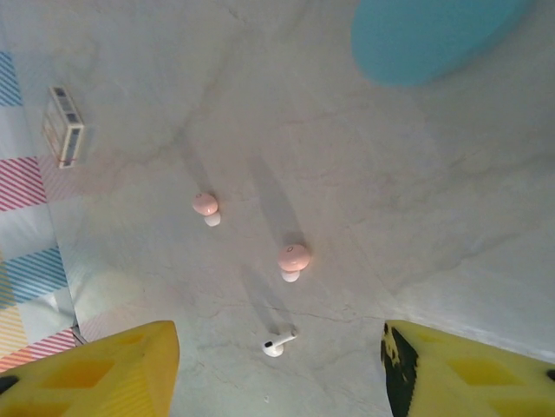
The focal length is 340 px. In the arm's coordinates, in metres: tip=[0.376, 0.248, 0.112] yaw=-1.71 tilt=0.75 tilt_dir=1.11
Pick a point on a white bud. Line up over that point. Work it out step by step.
White bud: pixel (277, 343)
Where the gripper would land: (411, 244)
Gap right in the picture ~ -0.083 m
Gap up in the picture ~ -0.089 m
Picture right, in the arm's axes = (cos(yaw), sin(yaw)) = (cos(-1.71), sin(-1.71)) = (-0.139, -0.990)
Picture up, in the arm's axes = (-sin(yaw), cos(yaw)) = (0.990, -0.139)
Move = gap right * picture right + gap up * picture up = -0.083 * (-0.139, -0.990) + (-0.089) * (0.990, -0.139) = (-0.077, 0.095) m
New position = tip + move = (0.376, 0.248) + (-0.077, 0.095) = (0.299, 0.343) m
Length of the move = sqrt((-0.077)**2 + 0.095**2) = 0.122 m
Lined up before moving (within 0.02 m)? 0.122 >= 0.02, so no
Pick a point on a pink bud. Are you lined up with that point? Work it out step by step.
Pink bud: pixel (205, 206)
Where the gripper would land: (411, 244)
Gap right in the picture ~ -0.146 m
Gap up in the picture ~ 0.000 m
Picture right, in the arm's axes = (cos(yaw), sin(yaw)) = (cos(-1.71), sin(-1.71)) = (-0.139, -0.990)
Picture up, in the arm's axes = (-sin(yaw), cos(yaw)) = (0.990, -0.139)
Move = gap right * picture right + gap up * picture up = -0.146 * (-0.139, -0.990) + 0.000 * (0.990, -0.139) = (0.020, 0.145) m
New position = tip + move = (0.376, 0.248) + (0.020, 0.145) = (0.396, 0.393) m
Length of the move = sqrt(0.020**2 + 0.145**2) = 0.146 m
Lined up (within 0.02 m)? 0.146 >= 0.02, so no
